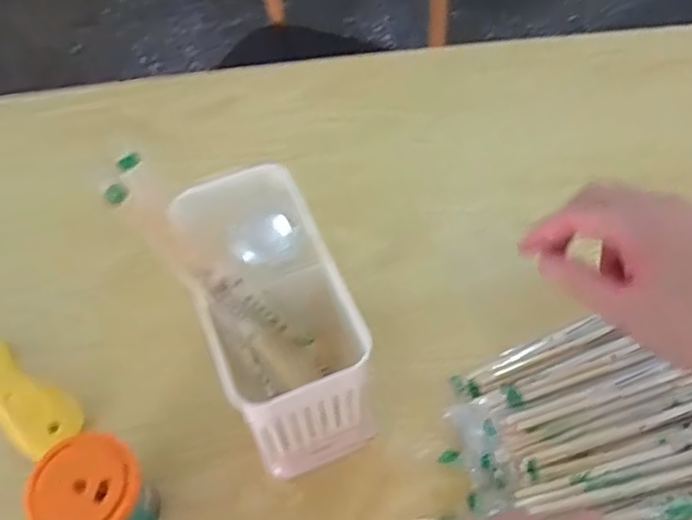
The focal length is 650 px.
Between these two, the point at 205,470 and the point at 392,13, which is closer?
the point at 205,470

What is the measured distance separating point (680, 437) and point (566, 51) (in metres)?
0.377

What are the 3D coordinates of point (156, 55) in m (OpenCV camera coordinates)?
(-0.499, -0.539, 1.717)

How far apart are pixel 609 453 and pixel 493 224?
22.8cm

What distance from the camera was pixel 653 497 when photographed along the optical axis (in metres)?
0.384

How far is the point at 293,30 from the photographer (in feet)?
3.886

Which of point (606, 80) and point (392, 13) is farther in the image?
point (392, 13)

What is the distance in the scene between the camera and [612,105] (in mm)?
620

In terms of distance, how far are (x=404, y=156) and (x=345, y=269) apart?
0.121 m

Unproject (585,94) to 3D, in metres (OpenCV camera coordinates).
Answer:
(0.230, -0.159, 0.621)

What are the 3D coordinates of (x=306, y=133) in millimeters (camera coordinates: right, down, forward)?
(-36, -117, 597)

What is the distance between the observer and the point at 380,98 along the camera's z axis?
606mm

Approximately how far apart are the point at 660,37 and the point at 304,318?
0.458m

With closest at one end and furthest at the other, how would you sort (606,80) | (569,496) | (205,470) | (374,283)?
1. (569,496)
2. (205,470)
3. (374,283)
4. (606,80)

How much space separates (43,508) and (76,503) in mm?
17

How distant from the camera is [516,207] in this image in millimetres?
563

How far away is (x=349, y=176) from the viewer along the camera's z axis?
1.938 ft

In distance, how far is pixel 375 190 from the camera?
1.928ft

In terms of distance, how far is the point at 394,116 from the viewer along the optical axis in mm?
602

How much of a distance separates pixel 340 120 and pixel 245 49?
66.0 centimetres

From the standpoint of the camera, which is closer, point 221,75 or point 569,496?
point 569,496

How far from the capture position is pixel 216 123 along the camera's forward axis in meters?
0.579

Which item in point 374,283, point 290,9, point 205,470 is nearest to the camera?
point 205,470
